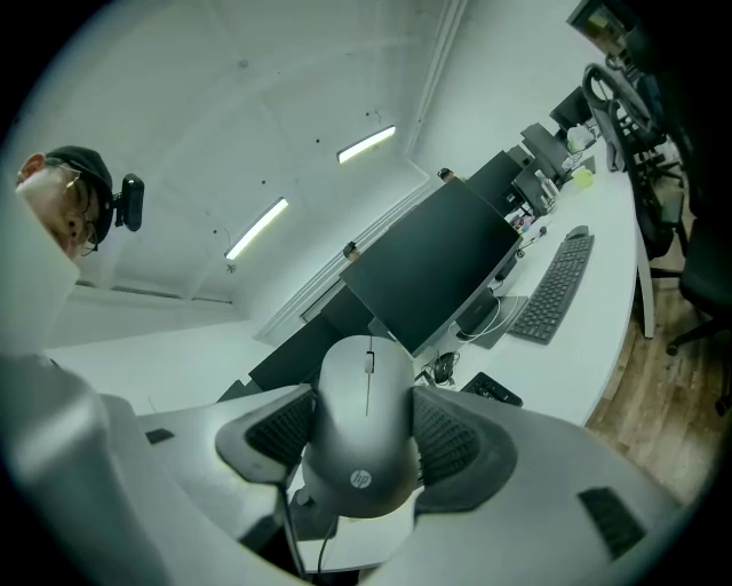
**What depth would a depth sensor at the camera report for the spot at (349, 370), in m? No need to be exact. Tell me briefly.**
0.1 m from the camera.

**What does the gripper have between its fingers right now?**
A grey computer mouse

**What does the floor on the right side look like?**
It has a brown wood-grain plank pattern.

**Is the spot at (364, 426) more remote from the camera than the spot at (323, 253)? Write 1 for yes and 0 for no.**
0

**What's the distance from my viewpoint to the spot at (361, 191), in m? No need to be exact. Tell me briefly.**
Close to 3.5 m.

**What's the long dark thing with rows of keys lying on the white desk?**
It's a black computer keyboard.

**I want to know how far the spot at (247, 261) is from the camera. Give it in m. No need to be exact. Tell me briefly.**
3.0 m.

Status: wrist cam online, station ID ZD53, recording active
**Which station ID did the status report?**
ZD53

